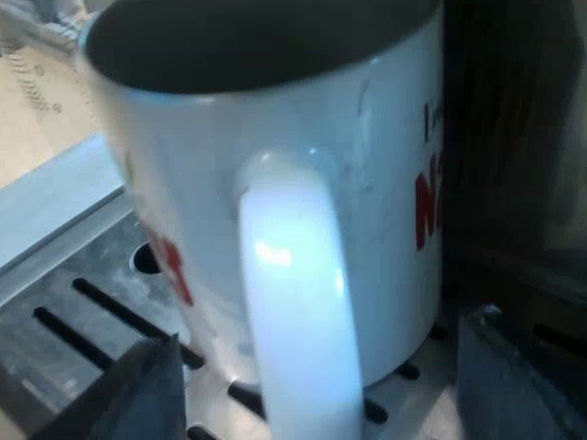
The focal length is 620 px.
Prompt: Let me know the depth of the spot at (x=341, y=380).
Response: About 0.098m

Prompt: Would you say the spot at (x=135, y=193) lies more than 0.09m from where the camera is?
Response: Yes

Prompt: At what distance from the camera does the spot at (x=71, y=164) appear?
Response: About 0.289m

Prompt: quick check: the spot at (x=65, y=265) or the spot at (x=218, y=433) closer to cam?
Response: The spot at (x=218, y=433)

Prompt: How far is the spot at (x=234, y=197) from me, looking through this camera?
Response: About 0.121m

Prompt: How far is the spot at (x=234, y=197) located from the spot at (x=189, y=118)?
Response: About 0.018m

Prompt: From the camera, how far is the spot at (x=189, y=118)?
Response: About 0.112m

